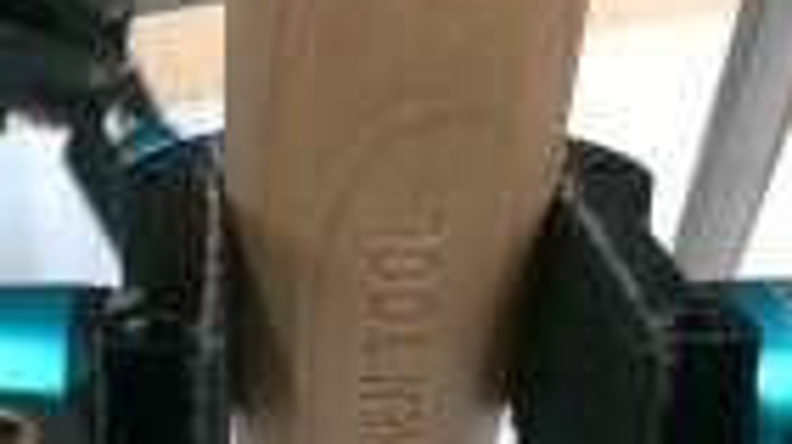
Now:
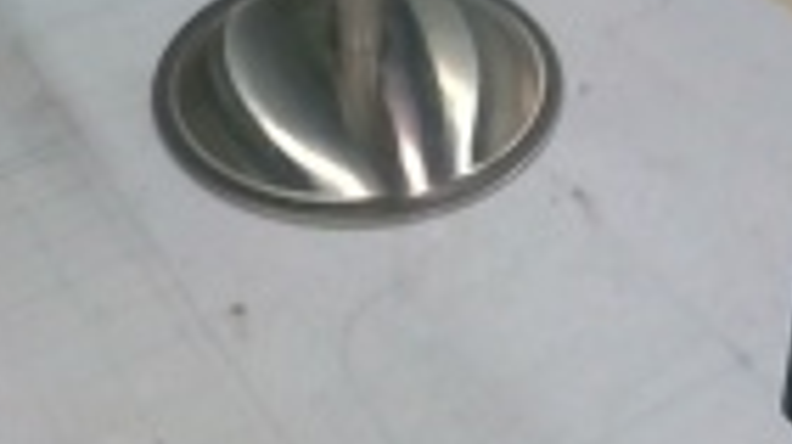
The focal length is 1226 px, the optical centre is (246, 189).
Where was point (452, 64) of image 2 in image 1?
out of view
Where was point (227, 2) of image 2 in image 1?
hidden
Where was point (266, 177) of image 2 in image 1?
out of view
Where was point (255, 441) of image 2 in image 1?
out of view
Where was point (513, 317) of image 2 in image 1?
out of view
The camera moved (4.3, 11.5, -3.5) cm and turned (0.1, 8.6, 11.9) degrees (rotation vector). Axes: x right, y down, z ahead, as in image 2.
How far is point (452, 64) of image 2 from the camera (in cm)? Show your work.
Same point in image 1: out of view, so can't triangulate
Estimated depth: about 43.8 cm
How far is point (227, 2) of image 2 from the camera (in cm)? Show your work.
Same point in image 1: hidden, so can't triangulate
Estimated depth: about 48.5 cm
